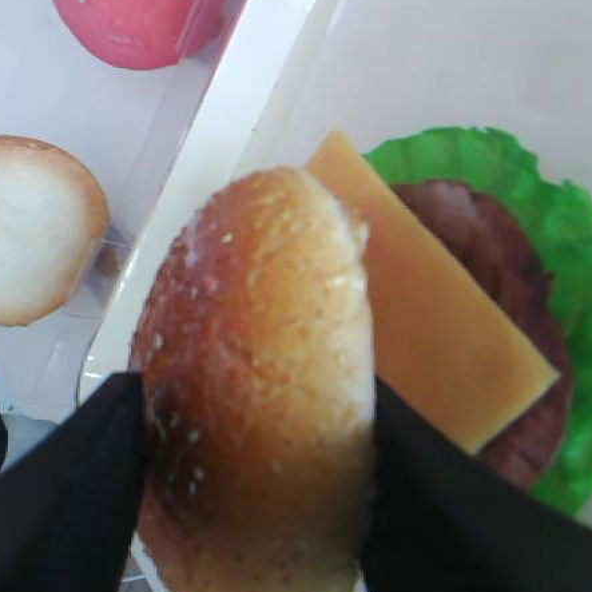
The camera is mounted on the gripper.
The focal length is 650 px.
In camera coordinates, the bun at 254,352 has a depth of 10 cm.
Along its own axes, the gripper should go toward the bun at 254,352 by 0 cm right and 2 cm up.
